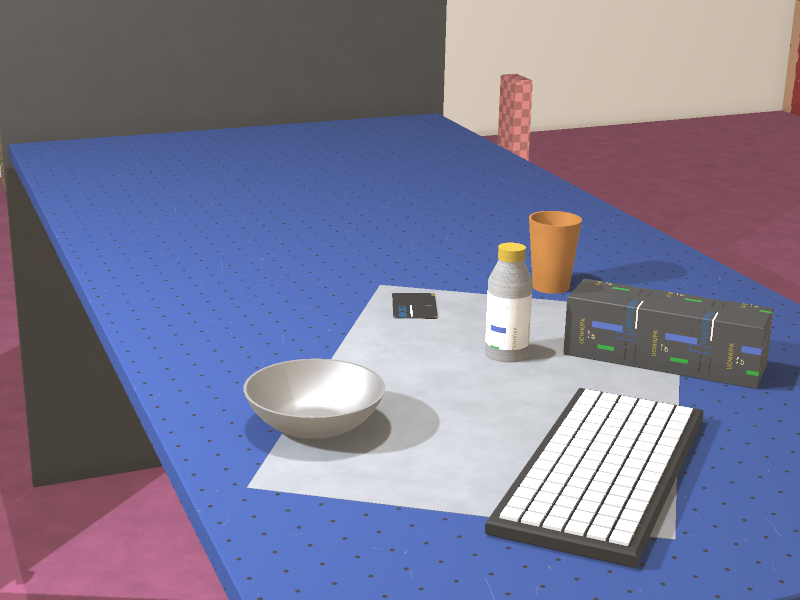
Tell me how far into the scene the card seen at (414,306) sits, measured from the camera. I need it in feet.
5.3ft from the camera.
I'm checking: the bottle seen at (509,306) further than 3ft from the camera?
yes
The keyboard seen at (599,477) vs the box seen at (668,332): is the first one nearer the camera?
yes
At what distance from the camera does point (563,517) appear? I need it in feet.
Its depth is about 3.7ft.
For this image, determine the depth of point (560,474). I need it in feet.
The camera is 3.9ft from point (560,474).
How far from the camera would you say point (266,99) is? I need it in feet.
8.2ft from the camera.
